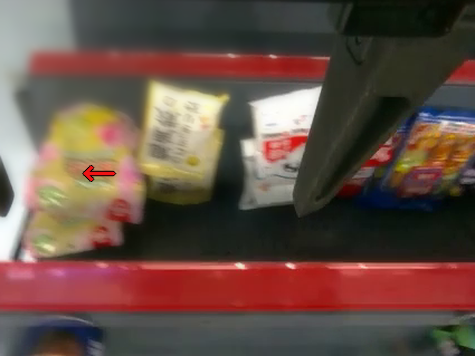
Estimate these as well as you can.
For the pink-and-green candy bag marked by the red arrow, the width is 153 mm.
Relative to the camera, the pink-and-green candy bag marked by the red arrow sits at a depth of 568 mm.
